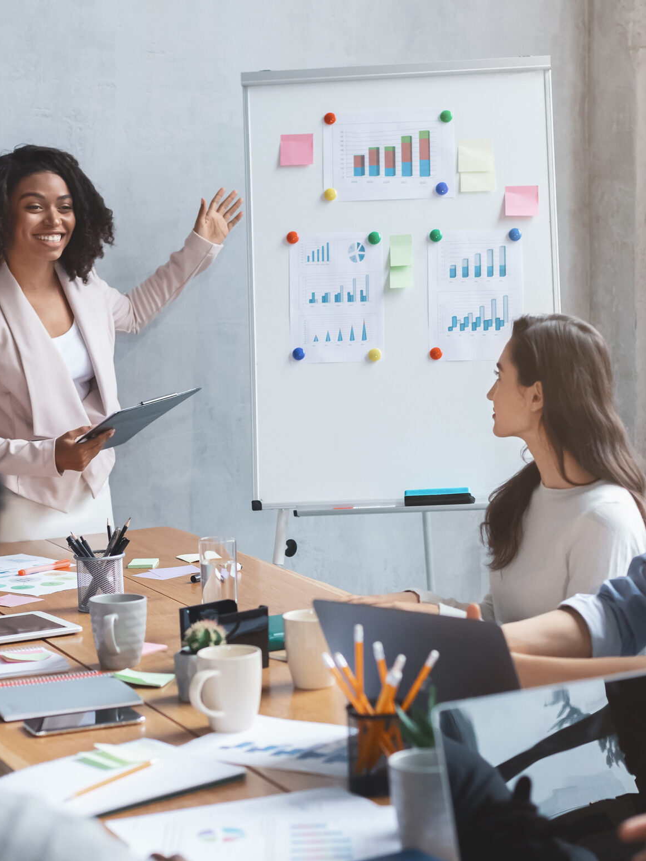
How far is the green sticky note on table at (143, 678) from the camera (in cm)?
175.9
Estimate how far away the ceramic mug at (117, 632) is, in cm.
181.2
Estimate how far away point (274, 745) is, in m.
1.484
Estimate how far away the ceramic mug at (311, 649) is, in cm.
171.8
